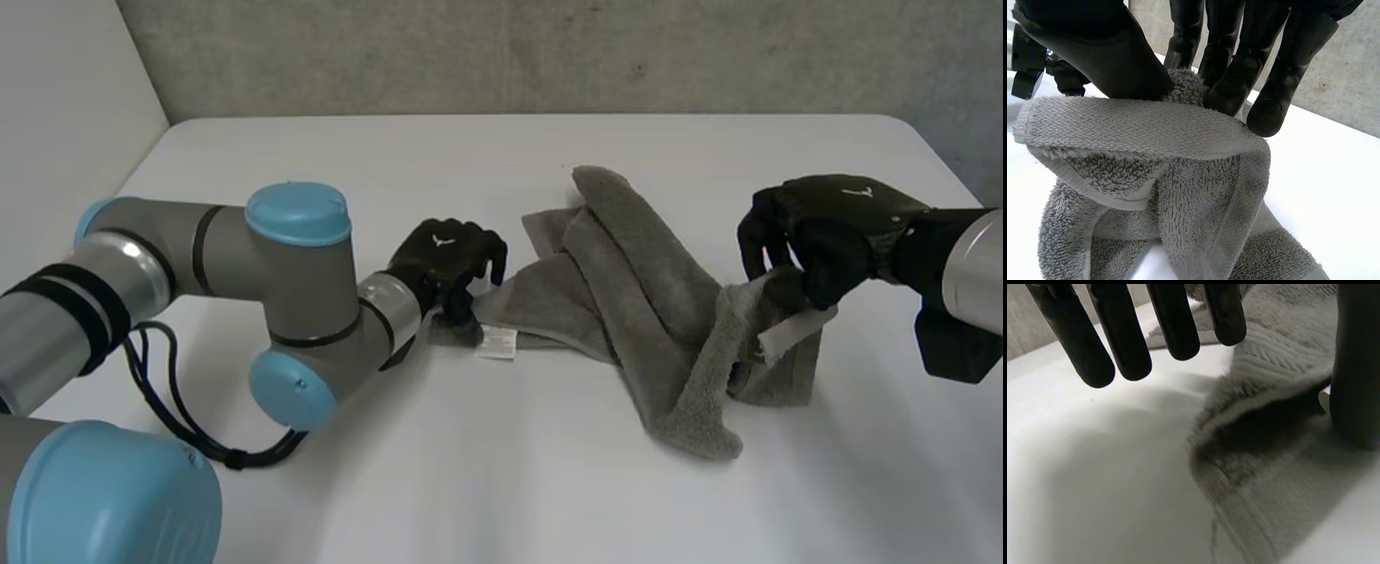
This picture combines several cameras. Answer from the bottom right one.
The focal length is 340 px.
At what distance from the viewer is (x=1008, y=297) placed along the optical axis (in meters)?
0.46

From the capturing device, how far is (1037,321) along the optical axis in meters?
0.49

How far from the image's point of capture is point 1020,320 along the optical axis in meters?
0.48

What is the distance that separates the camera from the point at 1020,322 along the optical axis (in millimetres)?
481
